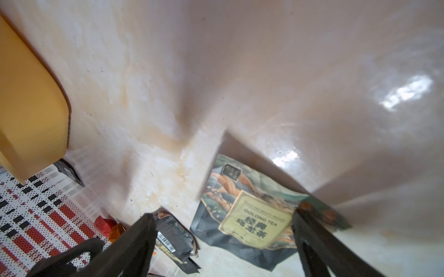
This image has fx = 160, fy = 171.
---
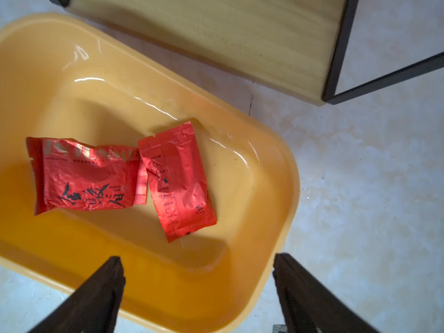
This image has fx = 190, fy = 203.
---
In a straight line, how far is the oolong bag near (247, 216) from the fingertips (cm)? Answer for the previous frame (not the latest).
2.4 centimetres
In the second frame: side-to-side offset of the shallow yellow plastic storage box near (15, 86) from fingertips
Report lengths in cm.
14.8 centimetres to the left
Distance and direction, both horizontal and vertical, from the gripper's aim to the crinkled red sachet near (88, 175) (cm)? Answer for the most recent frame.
9.0 centimetres to the left; 1.3 centimetres up
